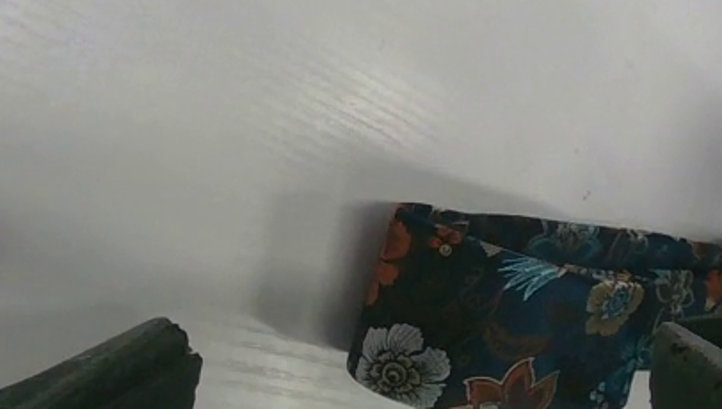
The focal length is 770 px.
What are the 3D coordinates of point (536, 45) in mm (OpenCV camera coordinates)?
(57, -51, 246)

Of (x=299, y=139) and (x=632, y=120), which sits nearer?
(x=299, y=139)

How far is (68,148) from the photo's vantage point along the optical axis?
6.62 inches

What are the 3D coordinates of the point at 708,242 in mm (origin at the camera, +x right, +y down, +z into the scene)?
(160, 17, 339)

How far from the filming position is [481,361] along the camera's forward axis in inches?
7.54

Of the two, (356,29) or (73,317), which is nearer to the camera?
(73,317)

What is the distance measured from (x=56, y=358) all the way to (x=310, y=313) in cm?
6.5

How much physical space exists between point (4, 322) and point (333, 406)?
3.69 inches

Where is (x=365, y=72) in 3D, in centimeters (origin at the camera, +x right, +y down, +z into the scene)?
(0.2, -3.5, 20.9)

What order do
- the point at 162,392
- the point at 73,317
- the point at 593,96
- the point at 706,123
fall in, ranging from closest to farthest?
the point at 162,392
the point at 73,317
the point at 593,96
the point at 706,123

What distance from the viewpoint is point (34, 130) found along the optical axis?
163 mm

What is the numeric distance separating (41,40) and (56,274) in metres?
0.048

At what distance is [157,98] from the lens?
178mm

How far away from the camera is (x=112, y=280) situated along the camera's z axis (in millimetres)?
178

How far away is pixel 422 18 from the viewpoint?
217mm

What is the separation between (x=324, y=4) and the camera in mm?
198

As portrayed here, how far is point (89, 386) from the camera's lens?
0.364 feet

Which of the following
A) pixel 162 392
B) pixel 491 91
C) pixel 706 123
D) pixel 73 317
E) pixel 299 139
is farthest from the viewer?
pixel 706 123

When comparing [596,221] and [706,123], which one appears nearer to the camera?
[596,221]

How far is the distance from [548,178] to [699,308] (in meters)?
0.111

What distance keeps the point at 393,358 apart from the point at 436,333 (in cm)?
1.3

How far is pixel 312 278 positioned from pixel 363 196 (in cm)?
2.7

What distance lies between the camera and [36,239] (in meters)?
0.167
